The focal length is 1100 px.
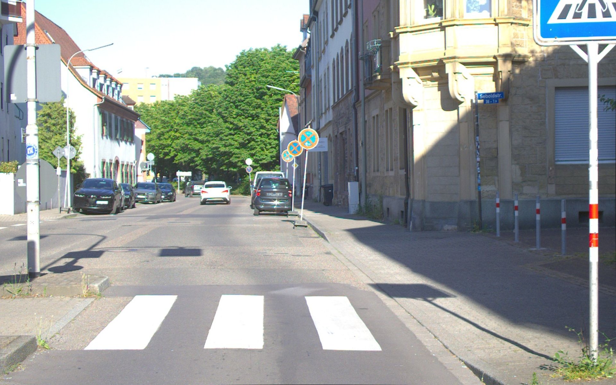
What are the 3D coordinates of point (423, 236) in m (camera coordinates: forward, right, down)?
(24.85, 2.67, 1.08)

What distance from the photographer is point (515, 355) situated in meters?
9.31

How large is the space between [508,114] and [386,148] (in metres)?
10.6

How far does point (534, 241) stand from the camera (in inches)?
855

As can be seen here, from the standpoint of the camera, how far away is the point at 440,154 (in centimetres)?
2665

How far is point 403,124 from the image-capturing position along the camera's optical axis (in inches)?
1239

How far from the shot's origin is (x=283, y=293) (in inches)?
540

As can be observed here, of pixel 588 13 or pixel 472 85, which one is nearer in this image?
pixel 588 13

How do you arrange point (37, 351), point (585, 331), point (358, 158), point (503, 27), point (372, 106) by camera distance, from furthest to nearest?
point (358, 158) > point (372, 106) > point (503, 27) > point (585, 331) > point (37, 351)

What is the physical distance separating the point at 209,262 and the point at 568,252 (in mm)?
6213

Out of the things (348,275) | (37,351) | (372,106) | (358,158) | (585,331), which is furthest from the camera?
(358,158)

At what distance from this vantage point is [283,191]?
43570 mm

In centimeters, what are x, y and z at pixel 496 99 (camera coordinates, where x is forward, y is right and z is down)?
(2513, 435, -202)

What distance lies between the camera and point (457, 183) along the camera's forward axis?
2629cm

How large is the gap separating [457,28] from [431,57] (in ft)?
3.40

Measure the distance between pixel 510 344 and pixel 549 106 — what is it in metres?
16.6

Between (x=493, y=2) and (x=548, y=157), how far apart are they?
3832 mm

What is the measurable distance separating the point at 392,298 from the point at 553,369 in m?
5.27

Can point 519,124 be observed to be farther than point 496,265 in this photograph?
Yes

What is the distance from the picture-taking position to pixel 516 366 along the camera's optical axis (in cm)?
854

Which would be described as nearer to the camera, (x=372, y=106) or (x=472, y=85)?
(x=472, y=85)

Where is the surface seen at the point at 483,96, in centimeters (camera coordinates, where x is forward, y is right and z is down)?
(2572, 415, -214)

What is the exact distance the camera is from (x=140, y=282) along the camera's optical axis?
15406mm
